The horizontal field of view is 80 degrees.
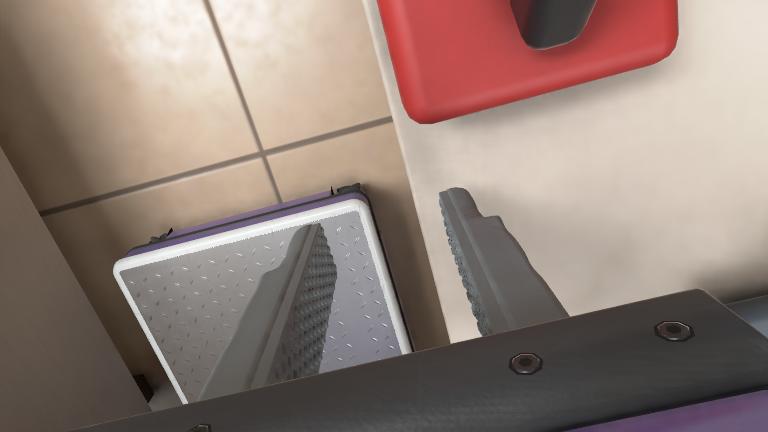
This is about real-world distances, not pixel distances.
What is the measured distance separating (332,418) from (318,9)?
94.7cm

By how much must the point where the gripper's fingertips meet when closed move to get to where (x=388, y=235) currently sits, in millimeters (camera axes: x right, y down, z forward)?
(10, 38, 886)

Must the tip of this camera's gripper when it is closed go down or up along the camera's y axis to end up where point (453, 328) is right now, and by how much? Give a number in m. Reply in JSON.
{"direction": "down", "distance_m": 0.049}

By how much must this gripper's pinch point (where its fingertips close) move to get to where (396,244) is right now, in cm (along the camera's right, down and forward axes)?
(2.8, 6.0, 89.4)

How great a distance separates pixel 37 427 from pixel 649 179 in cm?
94.7

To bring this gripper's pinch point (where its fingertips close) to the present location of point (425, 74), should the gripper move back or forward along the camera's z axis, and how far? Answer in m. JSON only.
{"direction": "back", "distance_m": 0.042}

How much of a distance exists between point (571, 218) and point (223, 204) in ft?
3.094

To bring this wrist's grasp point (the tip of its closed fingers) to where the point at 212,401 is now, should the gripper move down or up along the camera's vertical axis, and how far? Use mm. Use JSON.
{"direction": "down", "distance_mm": 24}

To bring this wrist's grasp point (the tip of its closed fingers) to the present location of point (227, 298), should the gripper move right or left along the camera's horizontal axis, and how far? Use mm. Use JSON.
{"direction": "left", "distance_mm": 310}

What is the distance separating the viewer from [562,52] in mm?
142

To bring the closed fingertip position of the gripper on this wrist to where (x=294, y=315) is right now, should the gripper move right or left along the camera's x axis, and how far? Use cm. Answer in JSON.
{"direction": "left", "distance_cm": 2.5}

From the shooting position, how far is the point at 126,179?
1.016m

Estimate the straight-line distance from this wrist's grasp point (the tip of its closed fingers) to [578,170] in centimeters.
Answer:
9.1

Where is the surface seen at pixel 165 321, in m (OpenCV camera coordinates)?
(-0.440, 0.213, 0.926)

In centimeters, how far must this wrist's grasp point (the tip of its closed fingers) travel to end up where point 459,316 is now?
7.0

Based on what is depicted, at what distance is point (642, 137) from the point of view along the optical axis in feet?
0.647

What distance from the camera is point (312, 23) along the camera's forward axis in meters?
0.908

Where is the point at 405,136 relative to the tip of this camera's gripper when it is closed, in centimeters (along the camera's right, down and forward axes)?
(0.8, -4.1, 1.0)

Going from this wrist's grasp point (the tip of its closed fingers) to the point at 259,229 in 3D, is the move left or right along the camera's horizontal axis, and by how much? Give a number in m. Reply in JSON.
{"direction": "left", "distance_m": 0.234}

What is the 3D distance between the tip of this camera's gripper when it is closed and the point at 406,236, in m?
0.890
